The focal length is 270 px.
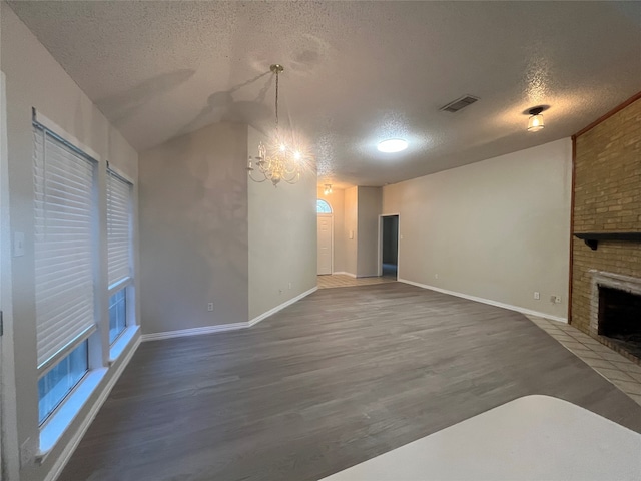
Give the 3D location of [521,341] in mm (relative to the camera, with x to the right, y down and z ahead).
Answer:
(2566, 1286, 3443)

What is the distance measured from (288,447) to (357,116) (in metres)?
3.26

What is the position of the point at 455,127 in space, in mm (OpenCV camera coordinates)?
(1803, -1508, 3605)

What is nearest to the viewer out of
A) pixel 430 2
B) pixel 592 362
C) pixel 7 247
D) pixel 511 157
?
pixel 7 247

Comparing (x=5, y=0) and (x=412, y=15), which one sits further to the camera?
(x=412, y=15)

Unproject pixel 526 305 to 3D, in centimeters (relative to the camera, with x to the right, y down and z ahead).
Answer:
(357, 112, 468)

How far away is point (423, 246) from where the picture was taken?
22.7 ft

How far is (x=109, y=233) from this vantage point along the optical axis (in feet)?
8.61

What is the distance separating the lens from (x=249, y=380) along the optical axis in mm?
2518

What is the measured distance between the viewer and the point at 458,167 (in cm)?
587

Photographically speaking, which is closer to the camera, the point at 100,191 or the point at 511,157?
the point at 100,191

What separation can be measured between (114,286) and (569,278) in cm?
601

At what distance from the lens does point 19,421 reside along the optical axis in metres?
1.29

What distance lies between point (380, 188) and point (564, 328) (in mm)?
5620

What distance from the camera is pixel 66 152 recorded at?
6.09ft

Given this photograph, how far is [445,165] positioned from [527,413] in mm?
5556

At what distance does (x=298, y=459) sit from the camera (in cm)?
164

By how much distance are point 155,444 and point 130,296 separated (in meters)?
2.04

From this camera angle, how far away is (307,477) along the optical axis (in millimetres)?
1510

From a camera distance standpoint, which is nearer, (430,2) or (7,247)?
(7,247)

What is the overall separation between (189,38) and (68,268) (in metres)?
1.76

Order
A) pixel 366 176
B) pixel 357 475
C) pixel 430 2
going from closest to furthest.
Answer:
1. pixel 357 475
2. pixel 430 2
3. pixel 366 176

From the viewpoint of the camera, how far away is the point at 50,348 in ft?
5.32
